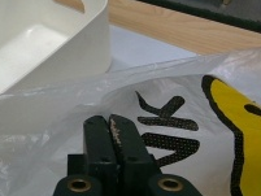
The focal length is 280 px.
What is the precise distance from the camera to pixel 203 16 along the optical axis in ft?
4.75

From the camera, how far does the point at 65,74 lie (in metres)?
0.29

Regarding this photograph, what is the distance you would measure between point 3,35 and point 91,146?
400 mm

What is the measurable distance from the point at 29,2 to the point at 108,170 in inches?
16.04

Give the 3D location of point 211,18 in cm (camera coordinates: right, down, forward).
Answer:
(36.7, -36.9, 143.1)

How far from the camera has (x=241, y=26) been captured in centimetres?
137.3

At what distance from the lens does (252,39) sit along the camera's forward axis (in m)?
0.42

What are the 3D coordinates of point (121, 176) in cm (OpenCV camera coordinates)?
(-0.3, 2.1, 7.5)

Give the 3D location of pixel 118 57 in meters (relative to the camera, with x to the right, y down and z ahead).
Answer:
(-0.017, -0.054, 0.391)

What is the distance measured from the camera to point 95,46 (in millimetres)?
317

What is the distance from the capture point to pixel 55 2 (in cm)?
39.1

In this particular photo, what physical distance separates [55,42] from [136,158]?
377mm

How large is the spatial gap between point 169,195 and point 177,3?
1573mm

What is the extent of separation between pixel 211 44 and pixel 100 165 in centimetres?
37.7

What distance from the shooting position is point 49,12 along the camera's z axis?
16.42 inches

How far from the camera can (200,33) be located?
17.28 inches

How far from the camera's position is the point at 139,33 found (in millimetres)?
451
